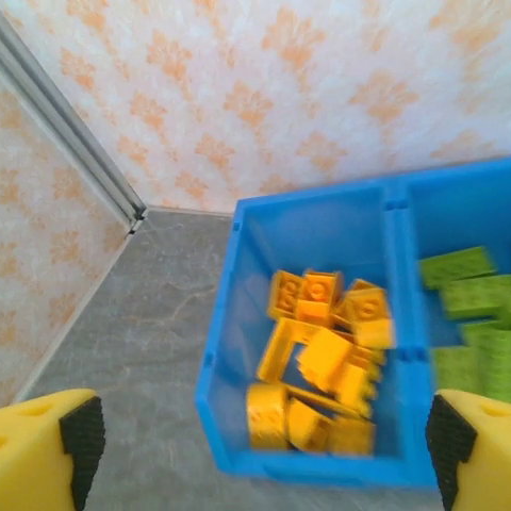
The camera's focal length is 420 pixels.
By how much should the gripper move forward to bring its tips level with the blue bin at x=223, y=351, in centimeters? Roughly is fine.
20 centimeters.
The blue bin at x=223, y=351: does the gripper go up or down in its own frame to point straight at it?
Down.
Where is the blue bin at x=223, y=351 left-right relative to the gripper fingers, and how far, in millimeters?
33 millimeters left.
